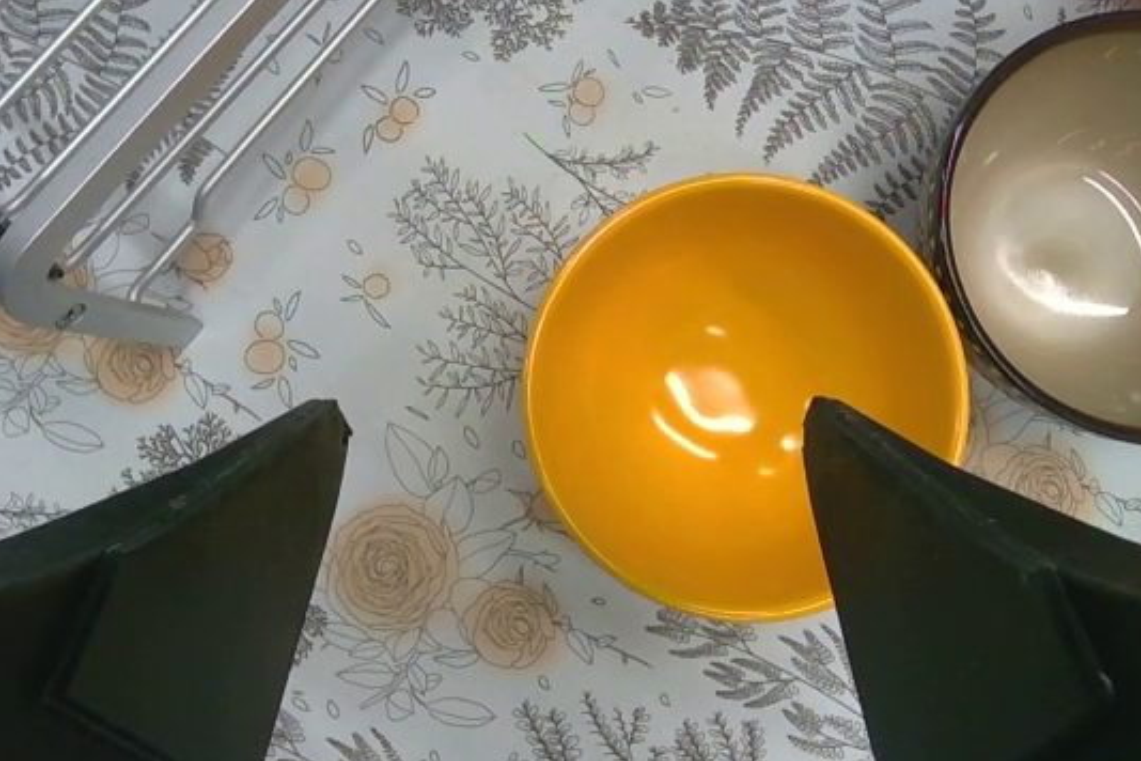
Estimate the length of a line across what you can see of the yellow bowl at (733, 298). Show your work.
Actual span: about 10.9 cm
Edges: (591, 552), (882, 224)
Span in the image = sqrt((882 - 591)^2 + (552 - 224)^2) = 438 px
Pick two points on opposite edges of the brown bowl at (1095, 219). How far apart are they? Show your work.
Actual span: about 10.6 cm
Edges: (1091, 18), (1091, 428)
Span in the image = 428 - 18 = 410 px
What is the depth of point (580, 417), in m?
0.234
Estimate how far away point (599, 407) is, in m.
0.243
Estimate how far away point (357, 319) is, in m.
0.268
